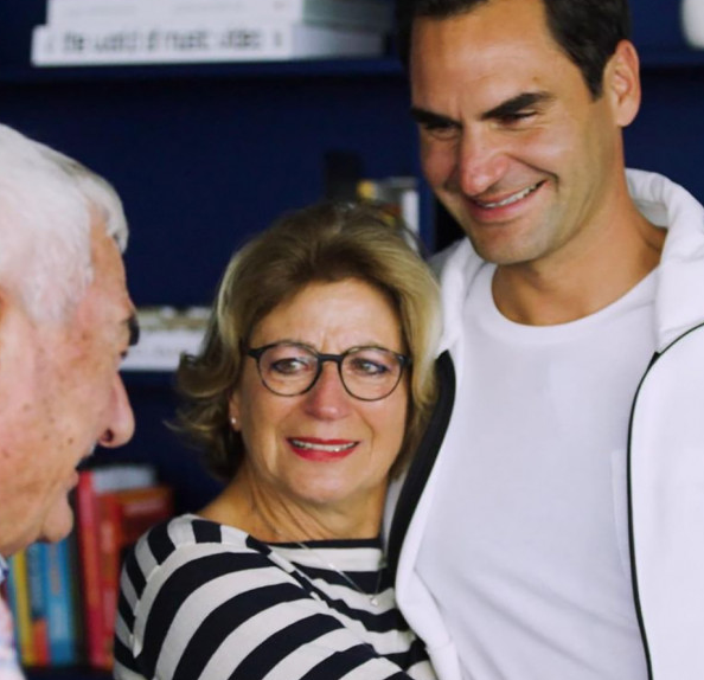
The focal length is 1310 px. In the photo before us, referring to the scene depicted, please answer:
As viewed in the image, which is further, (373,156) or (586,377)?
(373,156)

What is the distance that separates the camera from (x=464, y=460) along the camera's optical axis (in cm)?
197

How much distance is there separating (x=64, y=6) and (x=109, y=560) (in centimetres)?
118

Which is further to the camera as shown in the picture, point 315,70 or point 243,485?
point 315,70

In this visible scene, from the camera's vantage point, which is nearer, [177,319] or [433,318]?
[433,318]

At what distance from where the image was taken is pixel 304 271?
194cm

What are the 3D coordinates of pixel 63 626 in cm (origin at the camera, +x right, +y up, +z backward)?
(-63, -63, -286)

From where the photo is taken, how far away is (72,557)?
2.84 m

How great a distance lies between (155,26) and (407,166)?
0.64m

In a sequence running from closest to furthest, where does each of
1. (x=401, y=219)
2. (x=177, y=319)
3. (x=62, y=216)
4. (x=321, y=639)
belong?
1. (x=62, y=216)
2. (x=321, y=639)
3. (x=401, y=219)
4. (x=177, y=319)

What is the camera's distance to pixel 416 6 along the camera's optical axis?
1.98 m

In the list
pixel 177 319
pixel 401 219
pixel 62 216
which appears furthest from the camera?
pixel 177 319

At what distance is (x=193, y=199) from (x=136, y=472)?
25.7 inches

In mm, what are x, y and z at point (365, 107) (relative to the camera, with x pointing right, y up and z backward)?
(30, 522, -2950)

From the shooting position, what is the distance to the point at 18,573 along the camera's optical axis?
284 cm

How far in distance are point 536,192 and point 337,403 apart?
1.40 ft

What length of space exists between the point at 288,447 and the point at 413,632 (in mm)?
336

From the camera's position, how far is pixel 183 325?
2.81 meters

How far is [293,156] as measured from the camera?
3.02 metres

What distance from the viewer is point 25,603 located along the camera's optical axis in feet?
9.33

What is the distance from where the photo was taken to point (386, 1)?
9.25 ft

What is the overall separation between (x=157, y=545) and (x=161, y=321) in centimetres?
105

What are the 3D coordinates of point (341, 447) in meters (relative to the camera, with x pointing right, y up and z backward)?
(-0.01, -0.16, -1.92)
